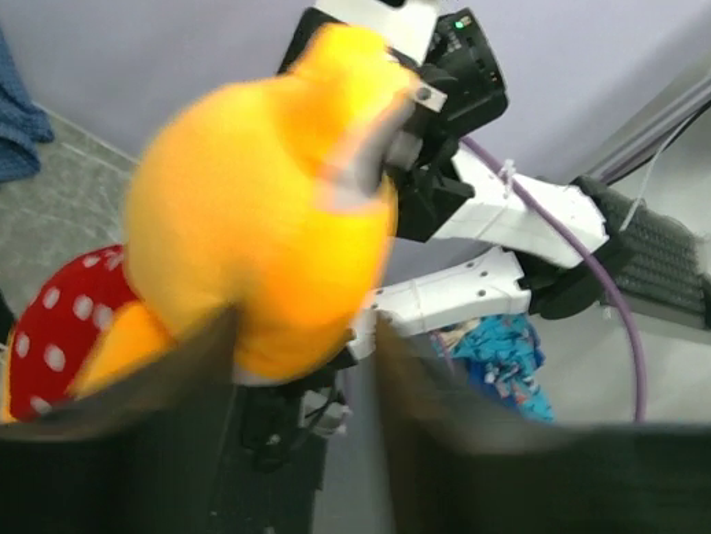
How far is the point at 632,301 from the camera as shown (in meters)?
0.74

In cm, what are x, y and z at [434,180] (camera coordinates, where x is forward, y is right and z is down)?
(38.6, 5.6, -6.2)

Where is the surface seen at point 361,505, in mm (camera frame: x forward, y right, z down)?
(652, 7, 288)

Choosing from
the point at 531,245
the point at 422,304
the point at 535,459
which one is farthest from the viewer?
the point at 422,304

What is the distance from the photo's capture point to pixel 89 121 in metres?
0.75

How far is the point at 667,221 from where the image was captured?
842 millimetres

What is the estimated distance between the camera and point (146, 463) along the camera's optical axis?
67 mm

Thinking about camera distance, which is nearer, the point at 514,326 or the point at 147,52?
the point at 147,52

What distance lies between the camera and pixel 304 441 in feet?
2.09

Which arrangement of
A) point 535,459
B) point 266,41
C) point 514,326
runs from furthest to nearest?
1. point 514,326
2. point 266,41
3. point 535,459

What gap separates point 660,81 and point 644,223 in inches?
7.97

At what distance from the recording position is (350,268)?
138 millimetres

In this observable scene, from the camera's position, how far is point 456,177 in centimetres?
41.2

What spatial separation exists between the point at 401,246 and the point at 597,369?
0.60 metres

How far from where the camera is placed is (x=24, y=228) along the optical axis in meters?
0.57

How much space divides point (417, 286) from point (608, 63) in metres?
0.40

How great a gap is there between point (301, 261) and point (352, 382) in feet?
2.18

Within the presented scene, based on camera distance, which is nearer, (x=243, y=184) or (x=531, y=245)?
(x=243, y=184)

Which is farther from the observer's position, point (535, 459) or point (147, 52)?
point (147, 52)

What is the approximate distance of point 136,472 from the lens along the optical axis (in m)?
0.06

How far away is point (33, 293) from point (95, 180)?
0.20 m

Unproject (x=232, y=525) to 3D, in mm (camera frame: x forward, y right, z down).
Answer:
(533, -123, 258)
